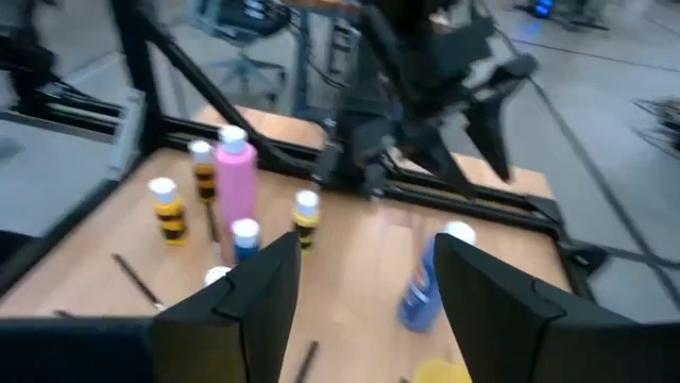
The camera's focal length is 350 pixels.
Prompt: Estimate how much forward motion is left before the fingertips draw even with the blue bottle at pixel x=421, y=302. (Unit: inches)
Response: The blue bottle at pixel x=421, y=302 is 8.9 inches ahead.

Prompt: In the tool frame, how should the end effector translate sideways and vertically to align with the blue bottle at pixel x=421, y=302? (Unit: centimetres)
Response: You'd move 8.3 centimetres to the right and 20.3 centimetres down.

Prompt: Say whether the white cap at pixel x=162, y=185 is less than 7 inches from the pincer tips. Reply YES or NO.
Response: NO

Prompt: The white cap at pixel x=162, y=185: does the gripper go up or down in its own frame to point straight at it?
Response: In the gripper's own frame, the vertical direction toward the white cap at pixel x=162, y=185 is down.

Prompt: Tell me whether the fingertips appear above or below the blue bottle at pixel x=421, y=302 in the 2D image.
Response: In the 2D image, the fingertips are above the blue bottle at pixel x=421, y=302.

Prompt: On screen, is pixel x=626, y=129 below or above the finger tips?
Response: Pixel x=626, y=129 appears above the finger tips in the image.

